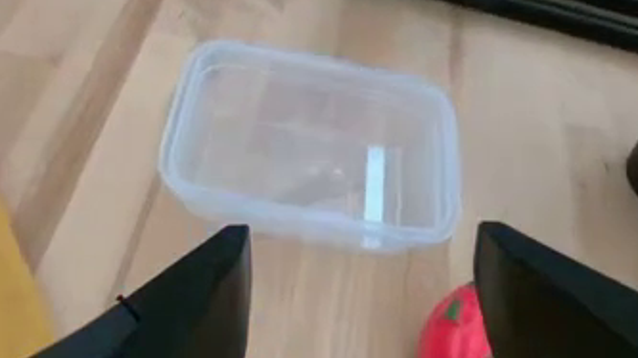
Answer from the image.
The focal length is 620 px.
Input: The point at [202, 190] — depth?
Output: 32.9 cm.
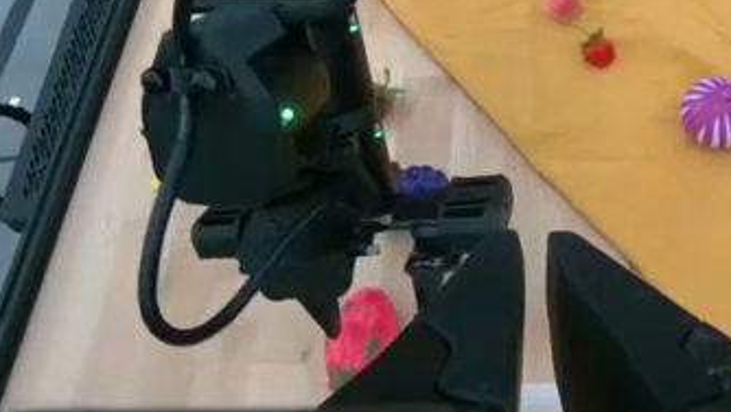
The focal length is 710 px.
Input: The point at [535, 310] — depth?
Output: 51.0 cm.
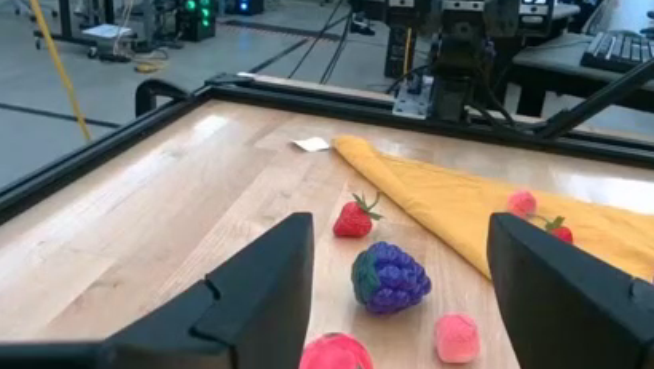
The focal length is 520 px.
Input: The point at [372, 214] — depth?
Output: 47.1 cm.
